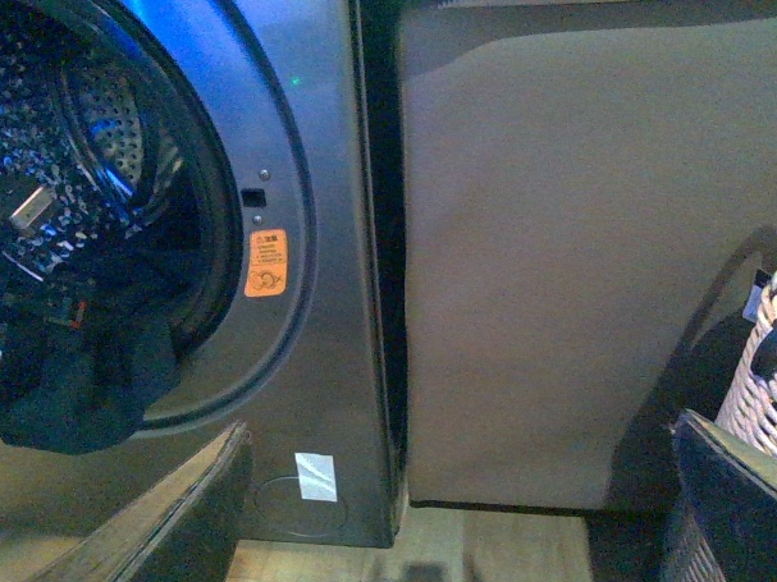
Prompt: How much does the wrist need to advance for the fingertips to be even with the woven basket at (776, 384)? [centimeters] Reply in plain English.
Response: Projected onto the approach axis, the distance from the fingertips to the woven basket at (776, 384) comes to 16.6 cm.

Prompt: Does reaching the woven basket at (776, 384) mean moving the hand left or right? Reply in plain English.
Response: Compared with the jaws, the woven basket at (776, 384) is off to the right.

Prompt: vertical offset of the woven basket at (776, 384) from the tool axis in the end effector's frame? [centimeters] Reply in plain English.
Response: The gripper's vertical error to the woven basket at (776, 384), expressed in its own frame, is 11.9 cm down.

